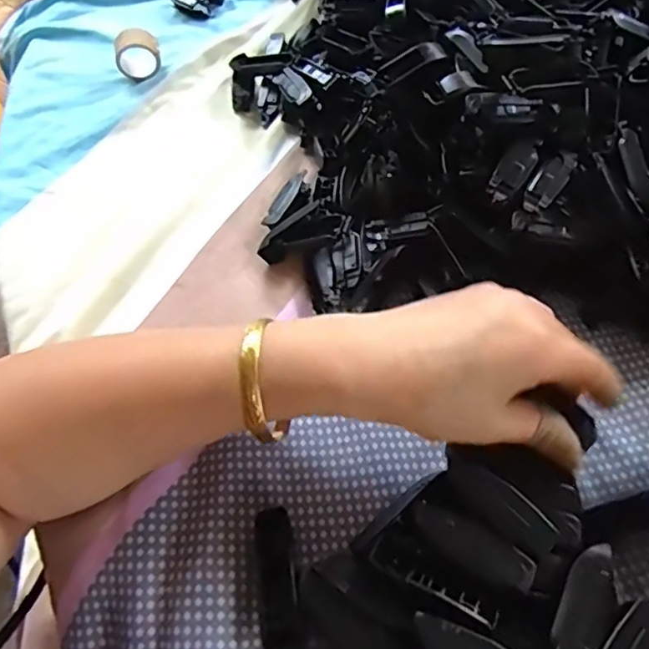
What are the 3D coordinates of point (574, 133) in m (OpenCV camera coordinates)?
(0.144, -0.110, 0.323)

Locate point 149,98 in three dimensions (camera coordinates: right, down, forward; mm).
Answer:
(-139, -182, 478)

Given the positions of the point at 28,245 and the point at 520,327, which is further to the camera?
the point at 28,245

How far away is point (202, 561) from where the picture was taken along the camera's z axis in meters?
0.30

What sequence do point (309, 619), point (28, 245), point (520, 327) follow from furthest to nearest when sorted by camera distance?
point (28, 245)
point (309, 619)
point (520, 327)

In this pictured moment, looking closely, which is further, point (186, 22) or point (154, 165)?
point (186, 22)

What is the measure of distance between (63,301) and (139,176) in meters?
0.11

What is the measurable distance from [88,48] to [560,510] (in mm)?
516

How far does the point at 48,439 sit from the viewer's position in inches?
11.33

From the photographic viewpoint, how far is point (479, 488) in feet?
0.93

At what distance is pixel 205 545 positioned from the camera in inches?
12.10

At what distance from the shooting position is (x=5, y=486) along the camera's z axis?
29.3cm

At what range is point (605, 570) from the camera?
9.98 inches

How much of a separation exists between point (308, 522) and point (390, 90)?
0.816 ft

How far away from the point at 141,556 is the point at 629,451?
0.24 metres

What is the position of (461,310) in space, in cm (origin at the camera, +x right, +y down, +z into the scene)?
(6.2, -0.7, 26.6)

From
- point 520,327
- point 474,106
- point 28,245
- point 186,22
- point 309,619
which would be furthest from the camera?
point 186,22

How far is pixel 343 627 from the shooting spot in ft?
0.93

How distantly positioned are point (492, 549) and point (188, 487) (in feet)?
0.49

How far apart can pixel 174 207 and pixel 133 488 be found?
0.606 feet

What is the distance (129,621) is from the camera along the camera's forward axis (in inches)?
12.03

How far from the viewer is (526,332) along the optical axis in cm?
24.6

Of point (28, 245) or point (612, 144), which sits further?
point (28, 245)
